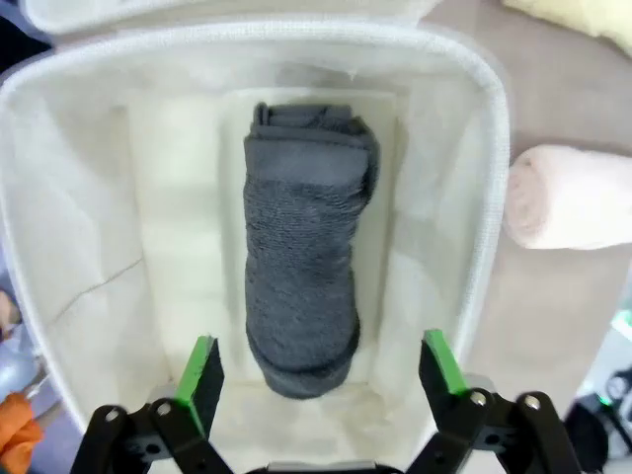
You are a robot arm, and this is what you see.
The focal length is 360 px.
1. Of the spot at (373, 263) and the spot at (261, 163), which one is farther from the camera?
The spot at (373, 263)
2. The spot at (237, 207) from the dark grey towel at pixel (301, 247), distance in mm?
About 83 millimeters
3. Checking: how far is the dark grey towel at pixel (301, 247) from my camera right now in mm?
About 200 millimeters
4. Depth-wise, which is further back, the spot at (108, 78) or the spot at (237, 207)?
The spot at (237, 207)
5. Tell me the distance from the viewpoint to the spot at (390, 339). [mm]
About 288 millimeters
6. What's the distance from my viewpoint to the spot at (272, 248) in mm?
About 202 millimeters
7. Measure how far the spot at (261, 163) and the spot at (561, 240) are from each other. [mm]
About 205 millimeters
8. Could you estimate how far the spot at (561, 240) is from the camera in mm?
About 208 millimeters
